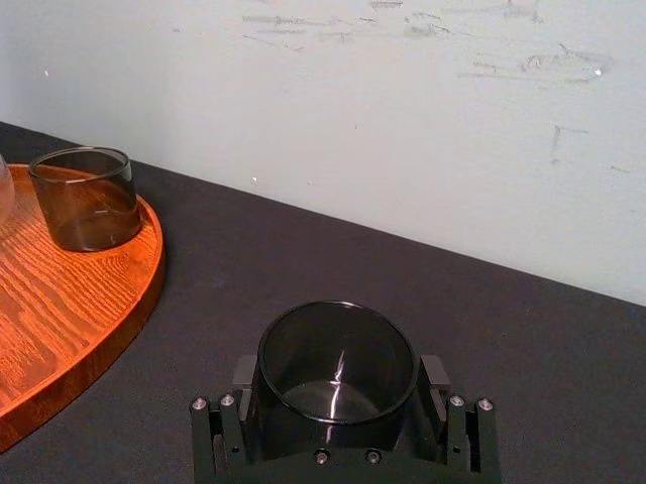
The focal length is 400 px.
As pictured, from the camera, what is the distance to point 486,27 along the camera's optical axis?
0.900 feet

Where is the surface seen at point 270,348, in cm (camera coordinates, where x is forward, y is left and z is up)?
(18.0, 2.5, -4.5)

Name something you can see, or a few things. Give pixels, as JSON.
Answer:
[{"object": "glass", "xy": [335, 368]}]

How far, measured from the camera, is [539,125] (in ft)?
0.944

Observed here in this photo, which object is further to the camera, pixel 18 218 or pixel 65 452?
pixel 18 218

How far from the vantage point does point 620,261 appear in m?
0.305

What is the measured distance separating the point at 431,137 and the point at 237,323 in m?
0.210

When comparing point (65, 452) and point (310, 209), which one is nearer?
point (65, 452)

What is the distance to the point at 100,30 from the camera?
41.2cm

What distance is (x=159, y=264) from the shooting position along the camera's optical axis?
0.280 meters

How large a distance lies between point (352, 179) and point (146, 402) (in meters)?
0.249

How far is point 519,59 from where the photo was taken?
0.275 m

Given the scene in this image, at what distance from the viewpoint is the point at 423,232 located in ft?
1.194

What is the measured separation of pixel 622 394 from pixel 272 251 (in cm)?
25.4

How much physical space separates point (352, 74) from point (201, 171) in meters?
0.208

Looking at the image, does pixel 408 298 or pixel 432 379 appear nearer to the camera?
pixel 432 379

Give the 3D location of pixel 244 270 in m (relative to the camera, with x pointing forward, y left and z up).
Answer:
(0.304, 0.061, -0.017)

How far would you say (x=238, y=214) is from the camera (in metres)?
0.378
